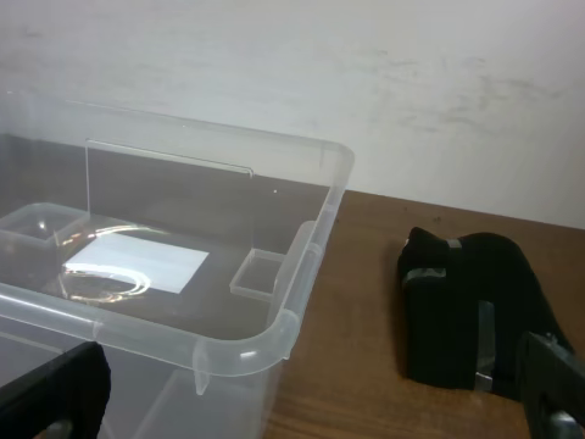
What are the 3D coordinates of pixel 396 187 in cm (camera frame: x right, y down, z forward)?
(16.2, -5.0, 61.1)

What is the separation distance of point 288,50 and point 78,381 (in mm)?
540

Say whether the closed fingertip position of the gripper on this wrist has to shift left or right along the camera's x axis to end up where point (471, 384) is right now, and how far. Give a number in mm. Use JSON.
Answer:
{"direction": "right", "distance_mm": 137}

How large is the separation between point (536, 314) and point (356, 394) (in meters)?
0.17

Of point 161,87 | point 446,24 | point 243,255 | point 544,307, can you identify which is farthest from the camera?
point 161,87

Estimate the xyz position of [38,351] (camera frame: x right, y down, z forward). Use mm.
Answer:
(-130, 68, 203)

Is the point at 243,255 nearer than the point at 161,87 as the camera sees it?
Yes

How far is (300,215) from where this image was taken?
1.329 feet

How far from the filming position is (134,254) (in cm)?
41.3

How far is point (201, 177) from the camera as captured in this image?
41.4cm

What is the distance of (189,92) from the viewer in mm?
602

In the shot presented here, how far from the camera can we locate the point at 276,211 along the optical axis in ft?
1.35

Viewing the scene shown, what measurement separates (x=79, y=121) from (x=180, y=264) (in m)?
0.19

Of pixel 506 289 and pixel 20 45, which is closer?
pixel 506 289

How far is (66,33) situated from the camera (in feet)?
1.96

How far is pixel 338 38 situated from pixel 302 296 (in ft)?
1.48

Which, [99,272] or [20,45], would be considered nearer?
[99,272]

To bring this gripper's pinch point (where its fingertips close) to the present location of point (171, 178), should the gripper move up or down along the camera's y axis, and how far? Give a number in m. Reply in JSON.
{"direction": "up", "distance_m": 0.078}

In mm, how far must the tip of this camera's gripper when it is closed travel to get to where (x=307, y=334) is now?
259

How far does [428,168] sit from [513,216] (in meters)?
0.15

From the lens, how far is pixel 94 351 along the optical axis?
0.09 m

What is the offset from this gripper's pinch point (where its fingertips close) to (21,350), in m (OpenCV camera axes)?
(-0.143, 0.034, 0.112)

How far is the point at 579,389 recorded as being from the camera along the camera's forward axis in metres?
0.07

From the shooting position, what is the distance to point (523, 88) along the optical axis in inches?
20.12

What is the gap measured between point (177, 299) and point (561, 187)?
0.54 metres

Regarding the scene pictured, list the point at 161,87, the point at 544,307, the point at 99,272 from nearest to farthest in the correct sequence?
the point at 544,307 < the point at 99,272 < the point at 161,87

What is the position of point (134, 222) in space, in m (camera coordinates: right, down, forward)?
(-0.183, 0.003, 0.461)
